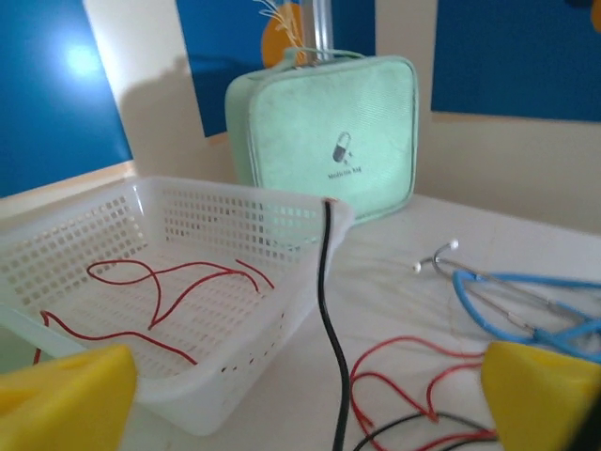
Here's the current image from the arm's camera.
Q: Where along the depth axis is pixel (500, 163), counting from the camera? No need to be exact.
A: Approximately 23 in.
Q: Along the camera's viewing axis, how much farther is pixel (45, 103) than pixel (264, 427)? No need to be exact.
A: Approximately 7 in.
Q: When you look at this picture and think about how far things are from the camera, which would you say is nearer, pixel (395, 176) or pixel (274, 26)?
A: Pixel (395, 176).
